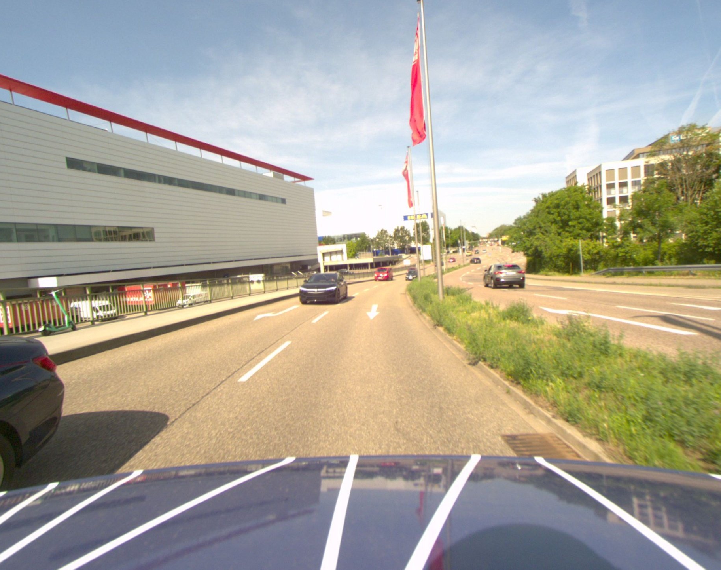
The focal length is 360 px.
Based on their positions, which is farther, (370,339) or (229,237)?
(229,237)

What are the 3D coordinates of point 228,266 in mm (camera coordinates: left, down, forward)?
(26207, -3719, 70796)

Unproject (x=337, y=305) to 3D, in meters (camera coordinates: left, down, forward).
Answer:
(1.15, 1.00, 17.31)

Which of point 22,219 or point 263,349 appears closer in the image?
point 263,349

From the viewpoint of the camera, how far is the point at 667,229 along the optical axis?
911 inches

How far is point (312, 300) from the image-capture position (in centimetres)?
1695

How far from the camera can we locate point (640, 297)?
15562mm

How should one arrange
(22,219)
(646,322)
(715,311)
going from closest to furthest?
(646,322)
(715,311)
(22,219)

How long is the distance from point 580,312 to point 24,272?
58.6 m

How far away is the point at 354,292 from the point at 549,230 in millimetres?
34052

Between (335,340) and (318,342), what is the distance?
0.46 m

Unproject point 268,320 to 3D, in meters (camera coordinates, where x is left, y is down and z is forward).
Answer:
(3.31, 1.24, 12.84)

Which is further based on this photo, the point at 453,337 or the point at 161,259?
the point at 161,259

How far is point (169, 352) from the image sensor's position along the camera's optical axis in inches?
324

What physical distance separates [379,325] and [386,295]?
1418cm

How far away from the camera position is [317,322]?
12058 mm

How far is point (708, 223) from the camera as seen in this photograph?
992 inches

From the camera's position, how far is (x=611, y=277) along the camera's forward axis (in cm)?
2947

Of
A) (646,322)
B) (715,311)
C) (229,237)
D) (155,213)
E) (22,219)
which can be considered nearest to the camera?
(646,322)

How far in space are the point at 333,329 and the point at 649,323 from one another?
7.88m

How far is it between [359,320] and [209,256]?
6765 centimetres

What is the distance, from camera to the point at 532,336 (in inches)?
277

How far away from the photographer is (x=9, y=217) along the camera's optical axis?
42.7 metres
